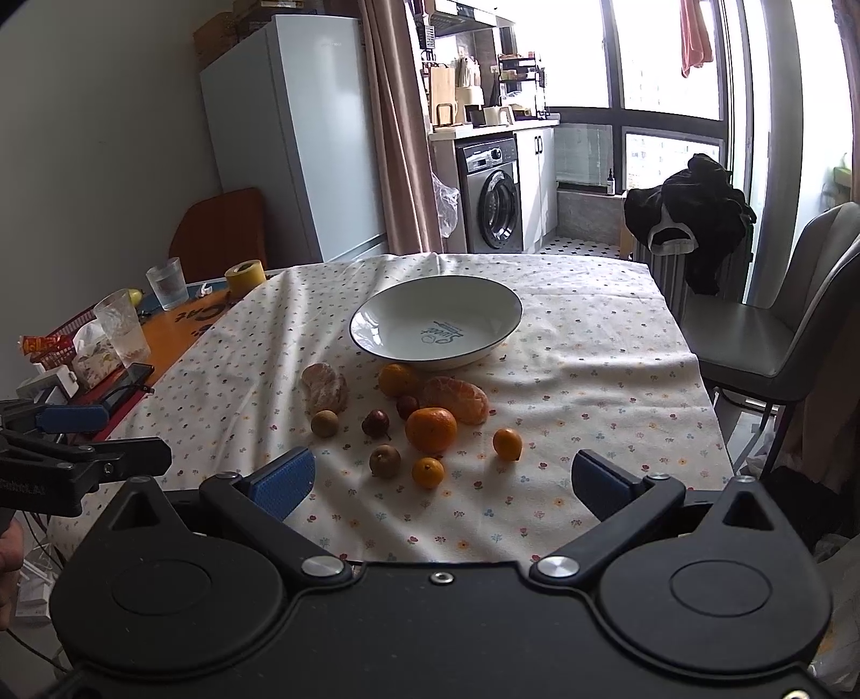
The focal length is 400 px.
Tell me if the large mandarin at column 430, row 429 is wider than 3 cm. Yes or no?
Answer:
yes
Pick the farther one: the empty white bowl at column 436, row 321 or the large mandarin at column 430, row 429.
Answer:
empty white bowl
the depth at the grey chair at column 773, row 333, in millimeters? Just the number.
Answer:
895
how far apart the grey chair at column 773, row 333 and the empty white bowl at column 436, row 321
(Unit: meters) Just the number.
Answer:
1.070
